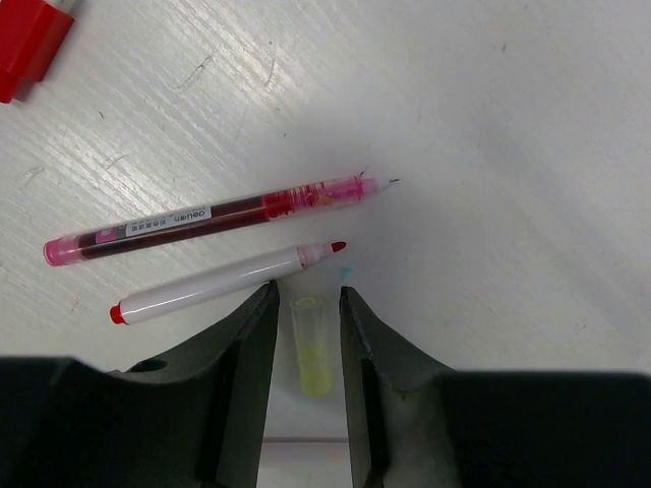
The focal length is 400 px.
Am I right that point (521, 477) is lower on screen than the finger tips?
yes

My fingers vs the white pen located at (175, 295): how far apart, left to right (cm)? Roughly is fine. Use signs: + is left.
+5

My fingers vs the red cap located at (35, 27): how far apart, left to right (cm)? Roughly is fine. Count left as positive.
+8

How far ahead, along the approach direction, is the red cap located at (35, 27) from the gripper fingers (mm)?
41

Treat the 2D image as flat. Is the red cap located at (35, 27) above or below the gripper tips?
above

